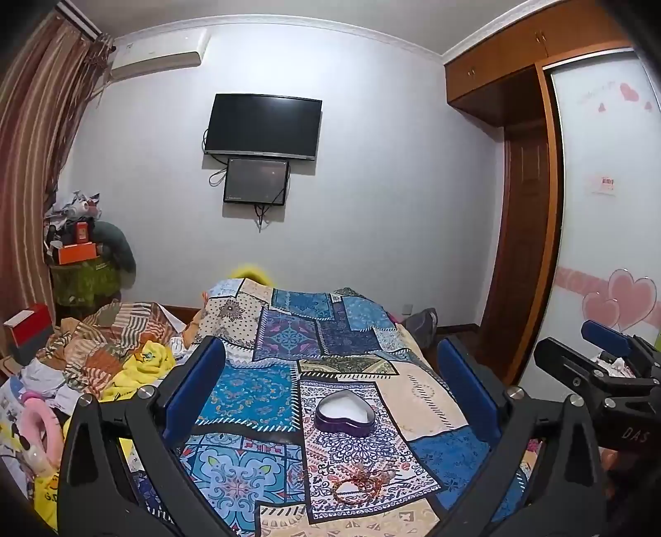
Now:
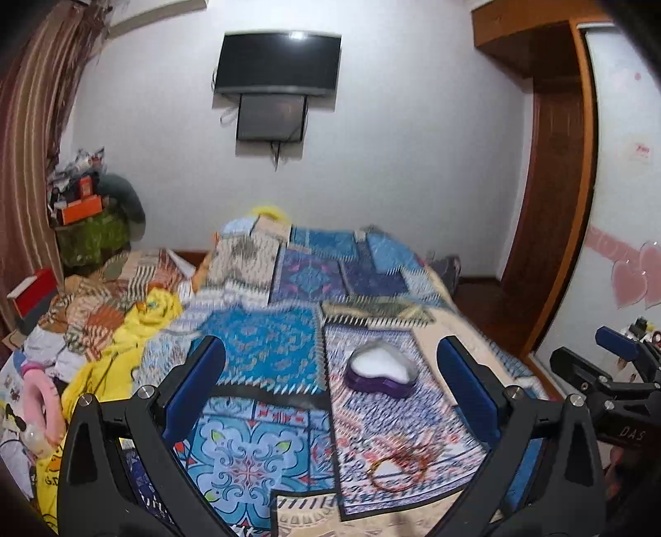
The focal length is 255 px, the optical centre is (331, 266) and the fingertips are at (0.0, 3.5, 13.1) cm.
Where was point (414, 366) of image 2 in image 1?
[374, 411]
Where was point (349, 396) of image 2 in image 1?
[318, 434]
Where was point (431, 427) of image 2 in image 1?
[386, 458]
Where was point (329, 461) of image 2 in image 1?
[301, 482]
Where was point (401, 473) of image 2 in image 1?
[359, 491]
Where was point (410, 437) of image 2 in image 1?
[367, 465]
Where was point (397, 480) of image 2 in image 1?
[355, 496]
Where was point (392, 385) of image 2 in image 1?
[354, 425]
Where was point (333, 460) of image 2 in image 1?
[305, 481]
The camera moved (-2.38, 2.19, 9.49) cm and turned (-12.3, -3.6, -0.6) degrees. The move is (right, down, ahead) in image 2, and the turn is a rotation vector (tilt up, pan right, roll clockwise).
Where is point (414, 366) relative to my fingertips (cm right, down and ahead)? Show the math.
Same point in image 1: (374, 411)
Lens distortion: too large to triangulate
Depth ≈ 32.8 cm
Right of the camera ≈ 11.7 cm
Down from the camera ≈ 14.2 cm
From the fingertips = (right, down, depth) - fingertips = (11.7, 14.2, 32.8) - (0.0, 3.5, 13.1) = (11.7, 10.7, 19.7) cm
Between the fingers? no
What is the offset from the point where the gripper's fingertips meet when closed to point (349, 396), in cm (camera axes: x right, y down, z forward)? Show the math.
Same point in image 1: (318, 434)
Lens distortion: too large to triangulate
Depth ≈ 30.5 cm
Right of the camera ≈ 2.4 cm
Down from the camera ≈ 17.2 cm
From the fingertips = (right, down, depth) - fingertips = (2.4, 17.2, 30.5) - (0.0, 3.5, 13.1) = (2.4, 13.7, 17.4) cm
Between the fingers? no
